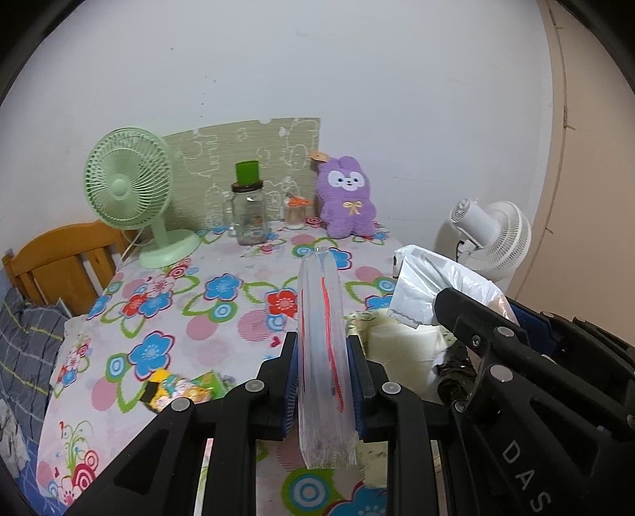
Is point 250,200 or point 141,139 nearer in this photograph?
point 141,139

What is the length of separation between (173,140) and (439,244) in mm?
941

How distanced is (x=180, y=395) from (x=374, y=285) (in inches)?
13.72

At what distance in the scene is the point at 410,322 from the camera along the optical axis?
0.124 meters

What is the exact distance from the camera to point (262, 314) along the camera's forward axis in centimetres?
36.6

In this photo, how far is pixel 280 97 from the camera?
0.484 meters

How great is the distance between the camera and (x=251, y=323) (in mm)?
351

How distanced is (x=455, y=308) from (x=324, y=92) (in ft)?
2.069

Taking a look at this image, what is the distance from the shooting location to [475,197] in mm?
753

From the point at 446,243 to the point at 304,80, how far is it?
2.450 feet

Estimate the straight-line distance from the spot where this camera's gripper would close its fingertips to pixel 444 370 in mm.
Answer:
205

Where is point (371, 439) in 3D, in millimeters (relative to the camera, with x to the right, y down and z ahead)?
(16, 51, 64)

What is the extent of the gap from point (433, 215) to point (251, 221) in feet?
1.992

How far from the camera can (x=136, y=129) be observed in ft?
0.929

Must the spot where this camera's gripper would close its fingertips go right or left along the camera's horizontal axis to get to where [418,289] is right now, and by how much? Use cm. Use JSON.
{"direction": "right", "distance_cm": 5.1}

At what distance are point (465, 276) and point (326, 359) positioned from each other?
78 mm

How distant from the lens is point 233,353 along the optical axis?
304 millimetres

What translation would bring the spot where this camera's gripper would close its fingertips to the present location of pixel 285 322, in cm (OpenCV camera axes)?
(-5.1, 3.1, 22.4)

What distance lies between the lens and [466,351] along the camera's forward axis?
0.784 feet

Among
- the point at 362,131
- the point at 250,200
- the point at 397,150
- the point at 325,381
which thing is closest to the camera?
the point at 325,381

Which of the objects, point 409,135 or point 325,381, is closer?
point 325,381

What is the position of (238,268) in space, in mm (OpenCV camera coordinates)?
(-162, -17, 468)

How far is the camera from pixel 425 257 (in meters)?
0.119

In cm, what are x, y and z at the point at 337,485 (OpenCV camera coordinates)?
(1.7, 19.8, 17.0)

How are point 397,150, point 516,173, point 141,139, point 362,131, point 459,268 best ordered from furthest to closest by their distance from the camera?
1. point 516,173
2. point 397,150
3. point 362,131
4. point 141,139
5. point 459,268

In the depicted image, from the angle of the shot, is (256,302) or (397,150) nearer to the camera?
(256,302)

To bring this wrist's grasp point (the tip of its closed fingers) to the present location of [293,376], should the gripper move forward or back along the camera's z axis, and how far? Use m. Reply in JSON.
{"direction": "back", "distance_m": 0.040}
